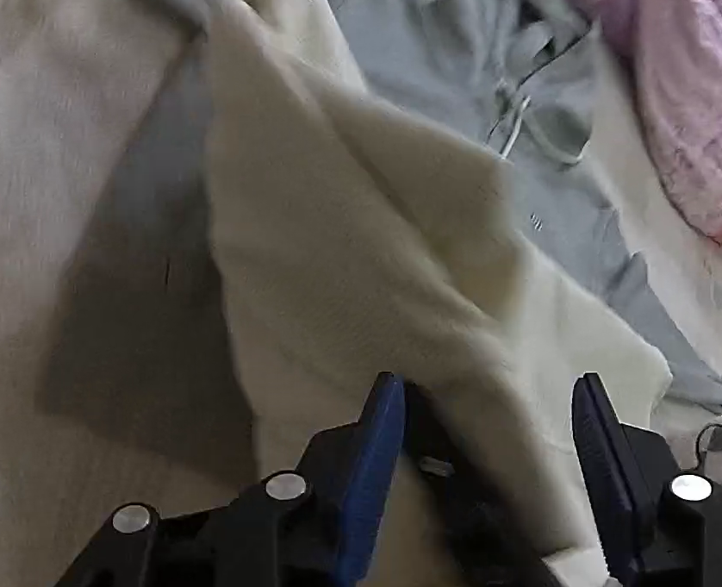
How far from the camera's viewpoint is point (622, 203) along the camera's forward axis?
578 mm

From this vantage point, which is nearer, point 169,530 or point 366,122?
point 169,530

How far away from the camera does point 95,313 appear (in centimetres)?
24.5

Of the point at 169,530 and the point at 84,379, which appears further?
the point at 84,379

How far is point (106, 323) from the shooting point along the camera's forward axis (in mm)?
247

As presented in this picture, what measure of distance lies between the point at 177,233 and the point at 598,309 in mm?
323

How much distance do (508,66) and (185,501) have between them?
47.1 cm

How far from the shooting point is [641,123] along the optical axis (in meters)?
0.67

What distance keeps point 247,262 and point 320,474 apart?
12.0cm

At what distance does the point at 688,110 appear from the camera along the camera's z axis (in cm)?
65.5

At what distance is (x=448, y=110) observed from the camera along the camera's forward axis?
41.8 centimetres

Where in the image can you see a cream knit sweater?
(350,233)

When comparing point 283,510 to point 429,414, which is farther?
point 429,414

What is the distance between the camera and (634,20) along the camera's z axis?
62.9cm

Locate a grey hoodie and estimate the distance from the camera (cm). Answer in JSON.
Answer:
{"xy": [548, 129], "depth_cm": 49.4}

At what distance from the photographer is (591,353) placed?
0.40 m

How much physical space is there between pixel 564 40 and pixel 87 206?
1.814 ft

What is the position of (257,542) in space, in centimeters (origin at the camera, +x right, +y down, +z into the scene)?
(-1.7, 3.7, 7.3)

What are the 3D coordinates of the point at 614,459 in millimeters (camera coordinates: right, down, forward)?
(44, 31, 84)
